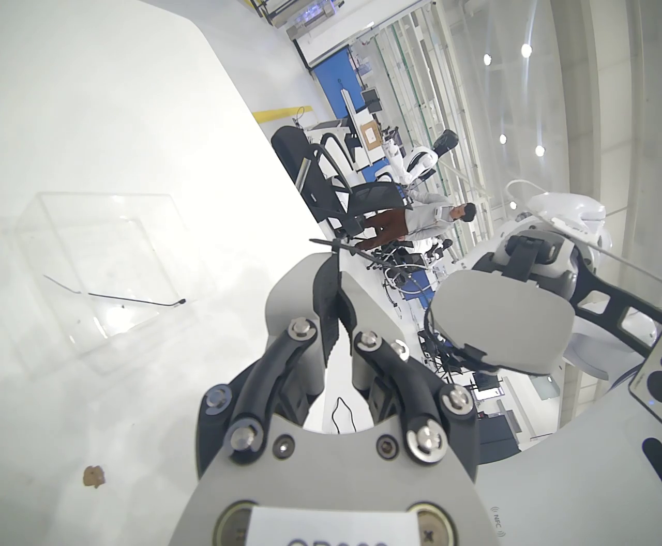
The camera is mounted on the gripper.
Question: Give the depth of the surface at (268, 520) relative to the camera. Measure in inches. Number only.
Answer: 1.8

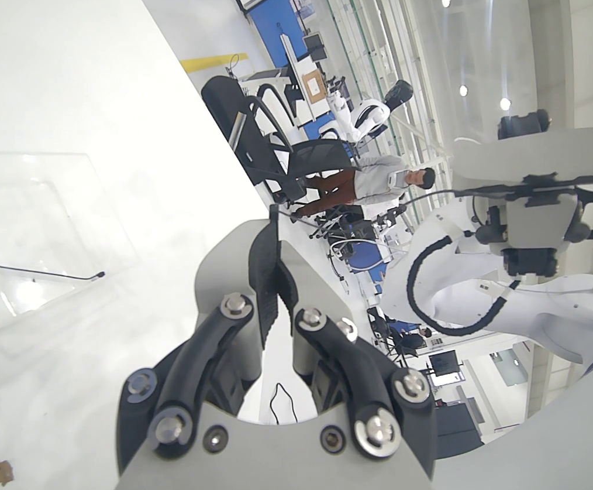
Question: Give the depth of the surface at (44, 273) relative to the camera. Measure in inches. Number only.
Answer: 6.9

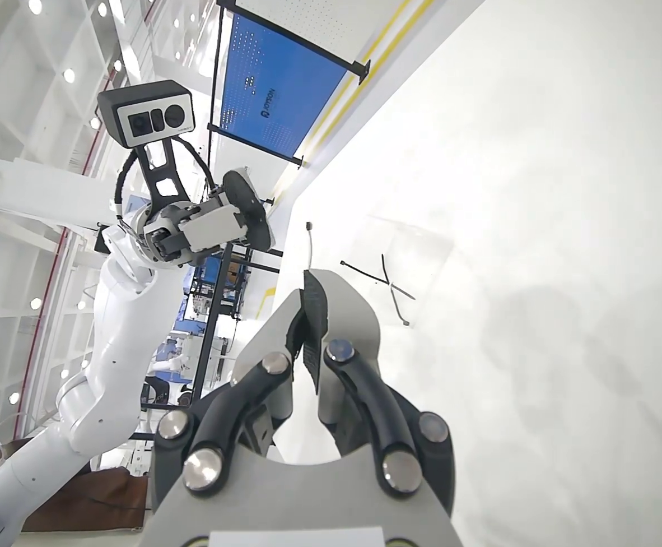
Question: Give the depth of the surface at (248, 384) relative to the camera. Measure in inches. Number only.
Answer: 3.0

